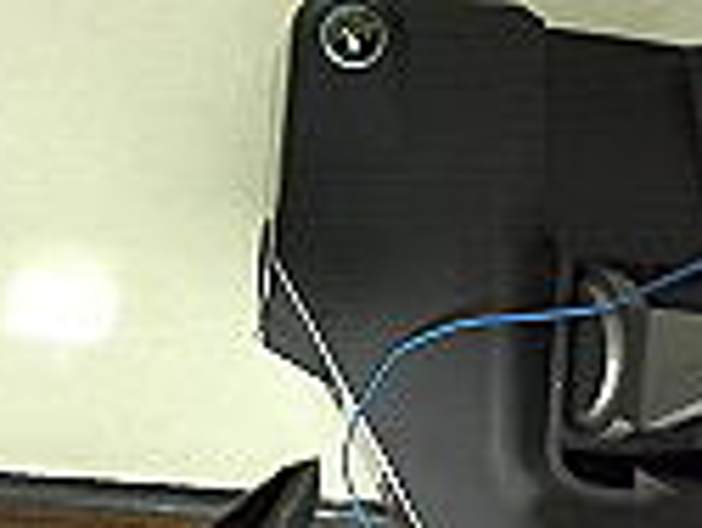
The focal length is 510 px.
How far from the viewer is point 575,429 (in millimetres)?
362

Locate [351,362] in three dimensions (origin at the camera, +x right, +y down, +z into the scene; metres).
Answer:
(0.001, 0.077, 0.402)

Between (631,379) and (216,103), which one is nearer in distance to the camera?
(631,379)

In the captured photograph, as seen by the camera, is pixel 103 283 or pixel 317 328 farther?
pixel 103 283

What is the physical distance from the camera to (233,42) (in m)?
0.741

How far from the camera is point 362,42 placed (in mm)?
424

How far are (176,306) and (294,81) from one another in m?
0.424

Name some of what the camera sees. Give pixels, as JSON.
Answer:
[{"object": "thin blue wire", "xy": [519, 317]}]

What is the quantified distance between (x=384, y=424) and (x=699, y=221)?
36.1 centimetres

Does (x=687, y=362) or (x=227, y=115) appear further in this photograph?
(x=227, y=115)

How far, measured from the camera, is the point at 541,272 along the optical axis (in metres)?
0.390

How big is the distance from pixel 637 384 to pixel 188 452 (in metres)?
0.621

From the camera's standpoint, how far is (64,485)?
0.728m

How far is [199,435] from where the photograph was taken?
2.421ft

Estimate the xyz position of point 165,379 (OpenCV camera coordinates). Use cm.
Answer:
(-25.9, 16.2, 73.7)

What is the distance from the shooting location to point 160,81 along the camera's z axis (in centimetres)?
74.5

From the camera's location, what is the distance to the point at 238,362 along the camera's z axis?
29.15 inches

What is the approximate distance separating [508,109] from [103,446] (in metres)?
0.683
